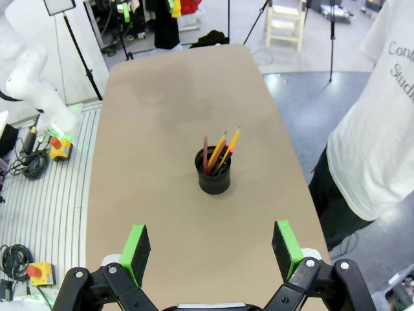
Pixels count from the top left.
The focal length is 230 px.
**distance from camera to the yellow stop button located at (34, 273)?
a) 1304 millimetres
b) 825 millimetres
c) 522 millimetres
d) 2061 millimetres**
c) 522 millimetres

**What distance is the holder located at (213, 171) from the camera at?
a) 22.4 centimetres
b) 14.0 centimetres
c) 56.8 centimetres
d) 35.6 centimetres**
c) 56.8 centimetres

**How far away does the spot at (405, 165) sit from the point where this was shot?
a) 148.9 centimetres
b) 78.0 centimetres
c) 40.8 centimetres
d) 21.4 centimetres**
c) 40.8 centimetres

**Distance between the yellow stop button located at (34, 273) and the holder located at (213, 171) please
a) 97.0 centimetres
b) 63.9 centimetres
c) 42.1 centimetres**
b) 63.9 centimetres

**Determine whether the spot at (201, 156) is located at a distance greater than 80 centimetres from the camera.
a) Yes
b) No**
b) No

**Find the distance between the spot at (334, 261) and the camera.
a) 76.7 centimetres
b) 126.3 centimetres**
b) 126.3 centimetres

